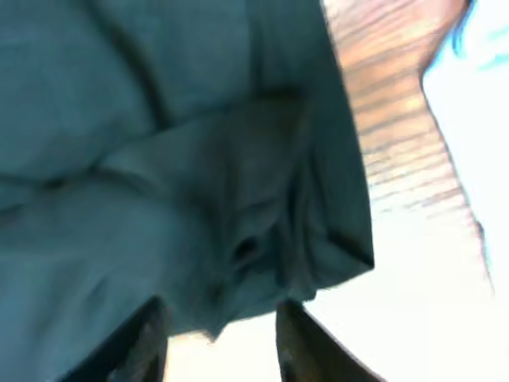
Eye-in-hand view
<question>I need the approach-axis distance from the fingertips to the black cloth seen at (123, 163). Tell me briefly.</question>
<answer>I'd say 3.3 inches.</answer>
<question>how far should the hand go to the side and up or down to be in front of the black cloth
Tell me briefly.</question>
<answer>Slide 1.9 inches to the left and 0.5 inches up.</answer>
